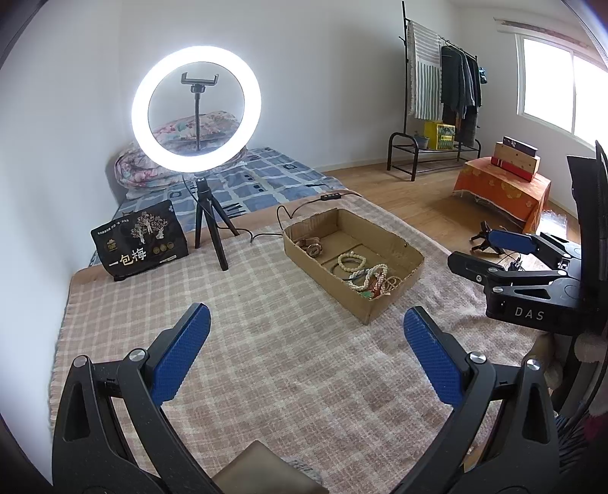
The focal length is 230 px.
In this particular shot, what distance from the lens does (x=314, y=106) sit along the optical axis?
1650mm

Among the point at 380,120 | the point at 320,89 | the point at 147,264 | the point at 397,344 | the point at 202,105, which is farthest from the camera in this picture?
the point at 380,120

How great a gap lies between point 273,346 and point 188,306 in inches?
7.53

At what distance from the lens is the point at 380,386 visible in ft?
0.866

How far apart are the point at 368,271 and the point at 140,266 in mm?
524

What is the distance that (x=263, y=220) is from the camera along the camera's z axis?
2.147 feet

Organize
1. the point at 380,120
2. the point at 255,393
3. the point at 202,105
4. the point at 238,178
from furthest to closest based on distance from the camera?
the point at 380,120 > the point at 202,105 > the point at 238,178 > the point at 255,393

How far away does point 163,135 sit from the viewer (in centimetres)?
89.7

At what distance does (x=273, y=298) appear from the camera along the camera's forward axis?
0.416 metres

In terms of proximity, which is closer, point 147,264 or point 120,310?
point 120,310

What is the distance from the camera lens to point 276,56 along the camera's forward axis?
1.308 meters

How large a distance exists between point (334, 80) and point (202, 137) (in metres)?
1.245

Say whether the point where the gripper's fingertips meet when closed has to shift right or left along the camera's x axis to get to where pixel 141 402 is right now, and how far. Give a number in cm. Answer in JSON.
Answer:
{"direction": "left", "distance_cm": 4.5}

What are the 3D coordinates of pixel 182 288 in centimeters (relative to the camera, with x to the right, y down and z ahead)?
(-25.6, 10.1, 43.8)

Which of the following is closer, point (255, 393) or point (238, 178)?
point (255, 393)

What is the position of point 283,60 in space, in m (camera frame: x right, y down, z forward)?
(-0.157, -1.313, 1.341)

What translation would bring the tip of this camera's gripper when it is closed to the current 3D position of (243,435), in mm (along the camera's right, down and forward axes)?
(-77, 213, 82)

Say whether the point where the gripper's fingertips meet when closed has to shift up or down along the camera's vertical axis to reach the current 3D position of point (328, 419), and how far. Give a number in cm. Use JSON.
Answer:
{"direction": "down", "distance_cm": 19.3}

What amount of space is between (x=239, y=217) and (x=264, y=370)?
1.555ft

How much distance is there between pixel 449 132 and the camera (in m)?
1.823

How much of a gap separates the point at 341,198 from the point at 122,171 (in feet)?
3.351

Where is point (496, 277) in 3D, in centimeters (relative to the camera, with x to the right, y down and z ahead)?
(12.6, 2.5, 11.4)

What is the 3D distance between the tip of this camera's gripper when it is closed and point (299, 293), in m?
0.300

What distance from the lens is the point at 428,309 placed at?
0.369 m

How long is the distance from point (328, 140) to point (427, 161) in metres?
1.214

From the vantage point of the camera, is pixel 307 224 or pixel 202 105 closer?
pixel 307 224

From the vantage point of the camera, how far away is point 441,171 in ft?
6.690
